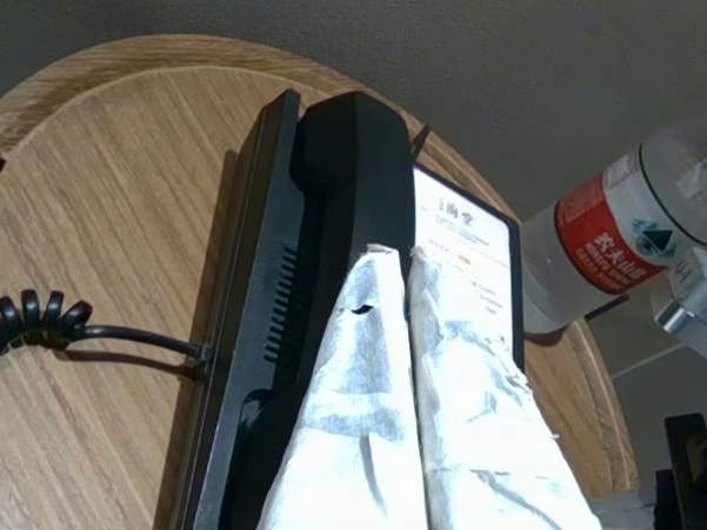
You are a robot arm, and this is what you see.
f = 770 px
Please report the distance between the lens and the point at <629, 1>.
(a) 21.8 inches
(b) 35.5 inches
(a)
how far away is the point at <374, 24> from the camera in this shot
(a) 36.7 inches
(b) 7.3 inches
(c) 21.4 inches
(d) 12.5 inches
(c)
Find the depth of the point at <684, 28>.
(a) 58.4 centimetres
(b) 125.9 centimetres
(a)
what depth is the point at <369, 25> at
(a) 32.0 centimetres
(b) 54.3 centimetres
(b)
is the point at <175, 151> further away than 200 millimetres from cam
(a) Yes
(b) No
(a)
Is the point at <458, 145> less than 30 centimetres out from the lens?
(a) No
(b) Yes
(a)
